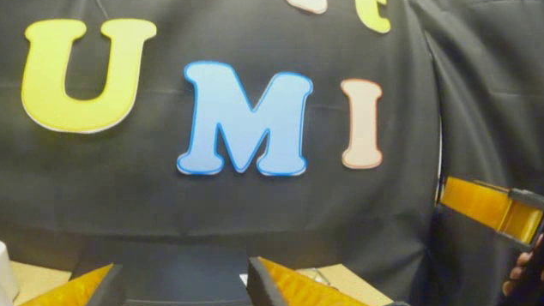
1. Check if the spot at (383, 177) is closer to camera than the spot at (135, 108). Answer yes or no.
no
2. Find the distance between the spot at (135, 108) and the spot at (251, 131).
30.8 centimetres
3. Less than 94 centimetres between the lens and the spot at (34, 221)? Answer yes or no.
yes
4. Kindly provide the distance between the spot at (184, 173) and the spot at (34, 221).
43.5 centimetres
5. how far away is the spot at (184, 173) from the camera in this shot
65.5 centimetres
